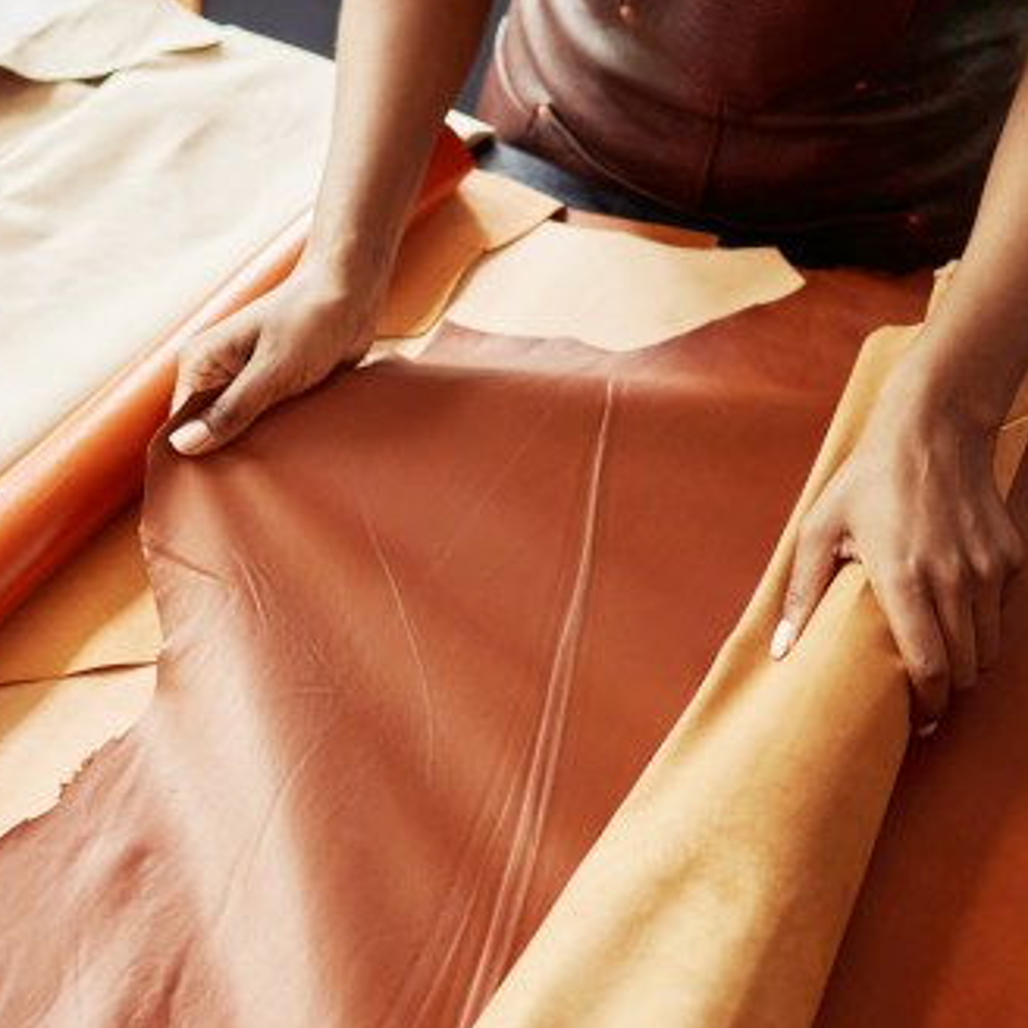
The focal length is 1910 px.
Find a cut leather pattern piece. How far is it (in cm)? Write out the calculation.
Location: (615, 286)
Edge pixels: (456, 296), (800, 280)
Apparent size = sqrt((800 - 456)**2 + (296 - 280)**2) = 344 px
Physical size ~ 19.7 cm
Distance = focal length * physical size / apparent size = 1910 * 19.7 / 344 = 109.4 cm
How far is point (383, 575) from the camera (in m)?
0.89
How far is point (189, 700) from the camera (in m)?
0.85
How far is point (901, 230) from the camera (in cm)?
118.0
